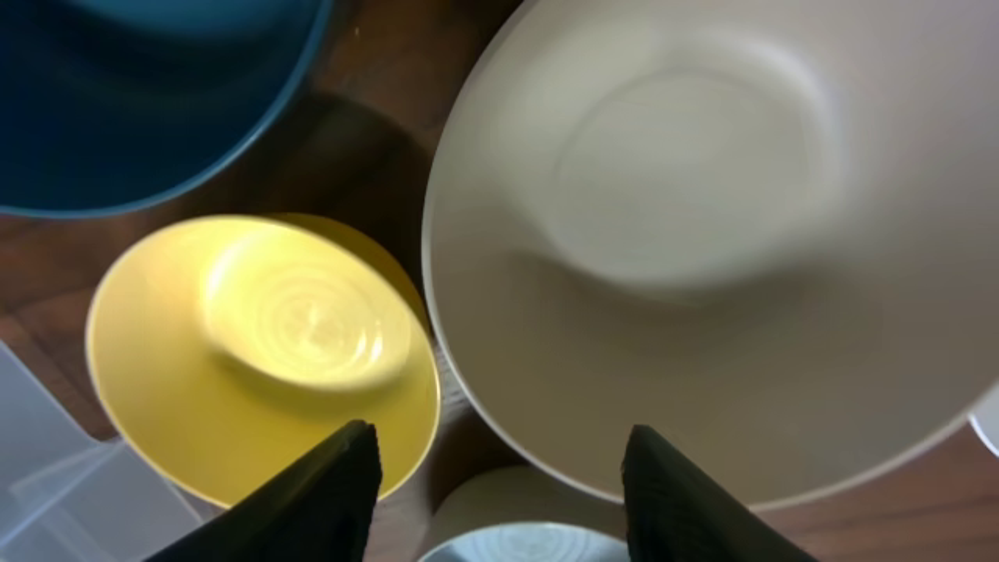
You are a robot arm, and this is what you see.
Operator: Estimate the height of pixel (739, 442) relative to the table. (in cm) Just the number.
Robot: 4.5
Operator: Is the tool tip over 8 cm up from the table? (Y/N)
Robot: Y
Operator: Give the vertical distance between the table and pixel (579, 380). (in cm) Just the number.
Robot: 2.8
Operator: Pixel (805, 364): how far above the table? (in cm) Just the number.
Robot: 2.8
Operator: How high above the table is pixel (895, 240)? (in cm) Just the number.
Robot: 2.3
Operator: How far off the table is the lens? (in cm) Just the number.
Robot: 18.9
